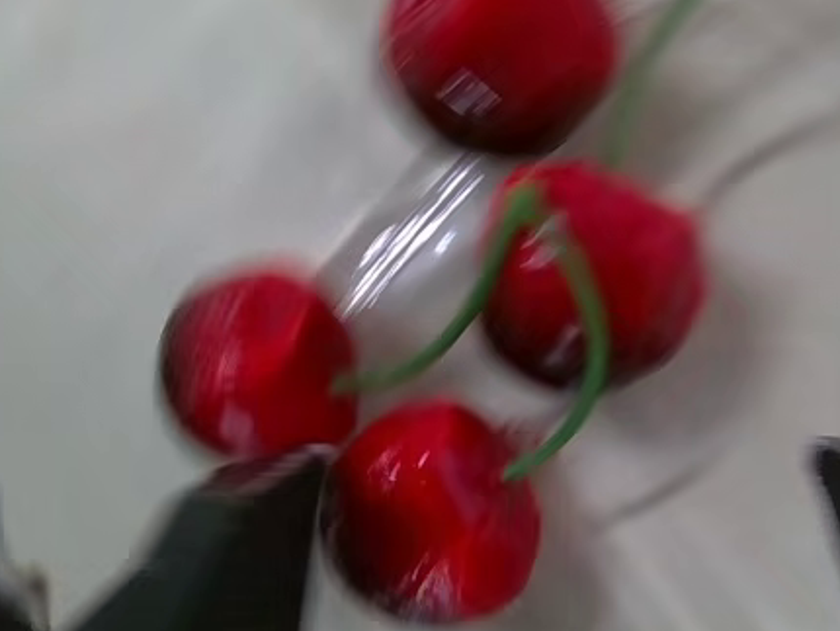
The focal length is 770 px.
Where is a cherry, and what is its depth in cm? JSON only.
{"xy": [497, 30], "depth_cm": 10.1}
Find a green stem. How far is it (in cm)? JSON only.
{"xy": [571, 256], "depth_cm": 9.6}
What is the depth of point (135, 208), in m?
0.14
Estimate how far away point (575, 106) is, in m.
0.11
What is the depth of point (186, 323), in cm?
11.2
